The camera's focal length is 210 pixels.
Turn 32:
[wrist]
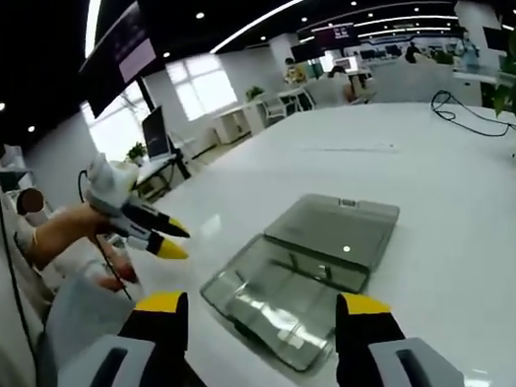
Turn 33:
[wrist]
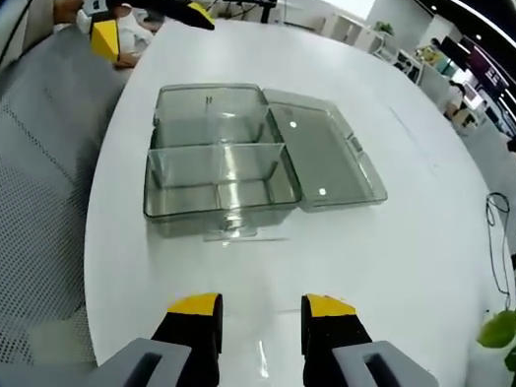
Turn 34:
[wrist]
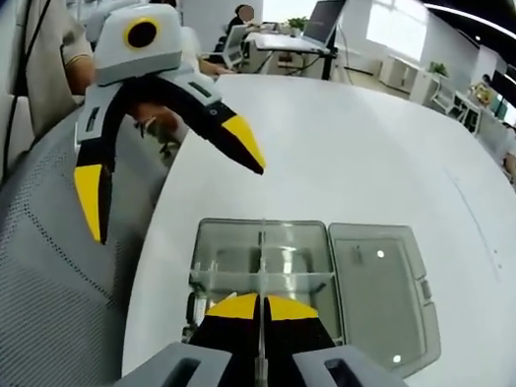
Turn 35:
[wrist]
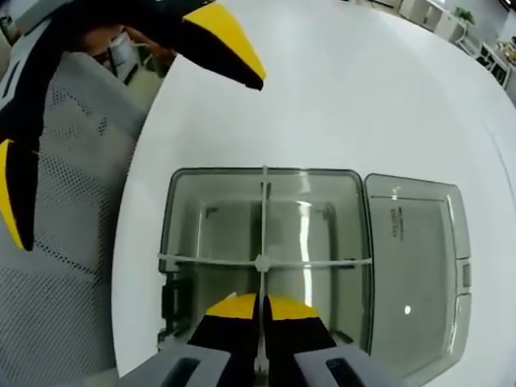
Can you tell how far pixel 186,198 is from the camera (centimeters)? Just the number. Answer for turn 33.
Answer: 18.6
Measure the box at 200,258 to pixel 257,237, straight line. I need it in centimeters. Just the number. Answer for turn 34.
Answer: 6.1
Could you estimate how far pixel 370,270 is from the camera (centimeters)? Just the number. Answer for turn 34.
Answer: 17.2
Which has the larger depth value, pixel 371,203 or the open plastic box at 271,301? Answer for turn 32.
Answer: pixel 371,203
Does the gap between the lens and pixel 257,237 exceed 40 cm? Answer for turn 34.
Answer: no
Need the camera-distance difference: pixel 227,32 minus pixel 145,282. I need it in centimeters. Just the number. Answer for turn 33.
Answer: 33.6
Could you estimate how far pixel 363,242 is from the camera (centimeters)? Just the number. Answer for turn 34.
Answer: 19.2
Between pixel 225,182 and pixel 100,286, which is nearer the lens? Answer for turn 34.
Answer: pixel 100,286
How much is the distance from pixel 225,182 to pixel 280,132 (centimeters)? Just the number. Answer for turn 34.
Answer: 16.0
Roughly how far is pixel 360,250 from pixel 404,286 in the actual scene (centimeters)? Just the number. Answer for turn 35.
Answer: 4.6
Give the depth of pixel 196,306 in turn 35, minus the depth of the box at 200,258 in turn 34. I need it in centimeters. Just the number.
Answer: -3.4
